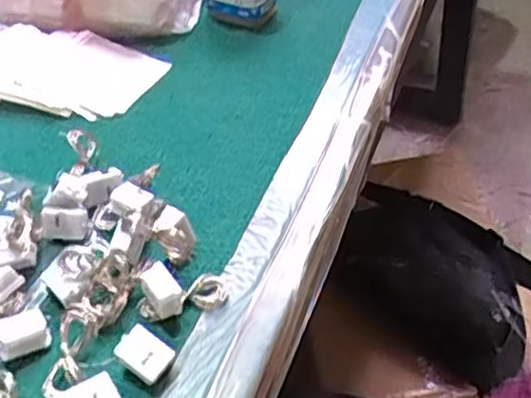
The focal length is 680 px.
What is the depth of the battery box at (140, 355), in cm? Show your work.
Edges: (122, 336), (165, 372)
Physical span ≈ 3.0 cm
Span in pixels = √((165 - 122)² + (372 - 336)²) = 56 px
Distance from the camera = focal length × physical span / span in pixels = 680 × 3.0 / 56 = 36.4 cm
